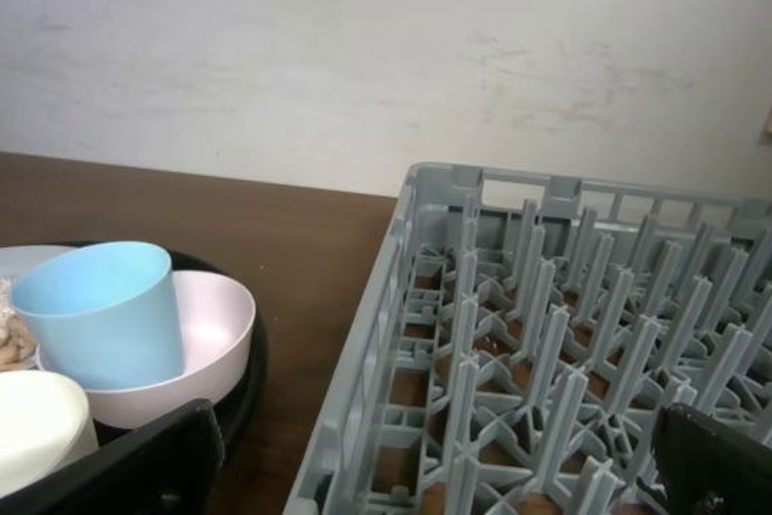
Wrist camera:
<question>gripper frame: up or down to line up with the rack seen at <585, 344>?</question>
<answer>down</answer>
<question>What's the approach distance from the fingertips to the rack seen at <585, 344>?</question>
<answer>24.2 centimetres</answer>
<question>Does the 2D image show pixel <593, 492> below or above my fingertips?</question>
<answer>below</answer>
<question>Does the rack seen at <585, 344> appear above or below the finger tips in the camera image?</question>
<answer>above</answer>
